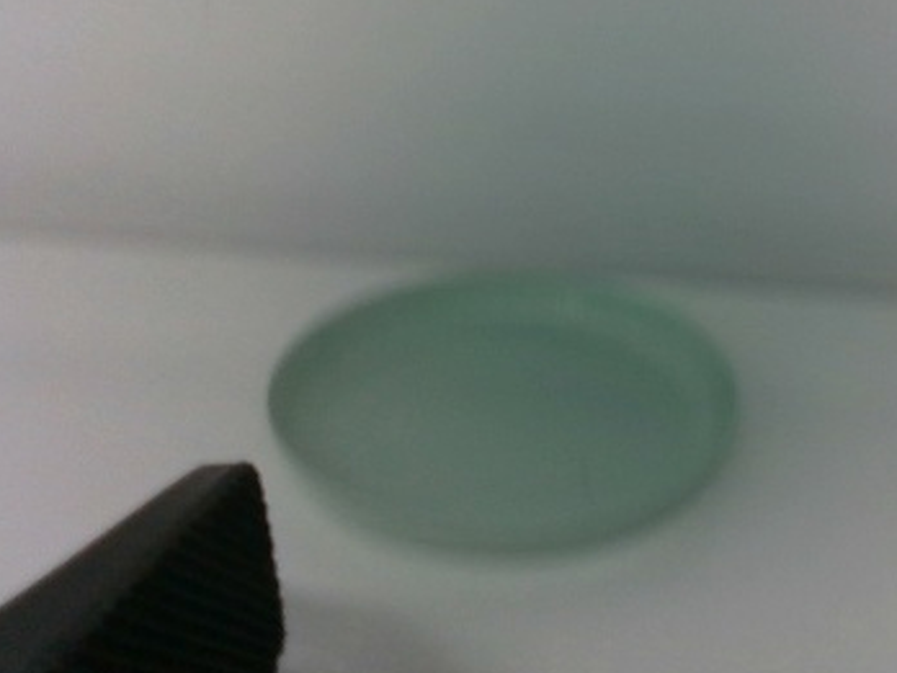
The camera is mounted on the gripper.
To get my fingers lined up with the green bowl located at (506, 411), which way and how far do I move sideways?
left 6.1 cm

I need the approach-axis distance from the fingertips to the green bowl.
approx. 33.2 cm

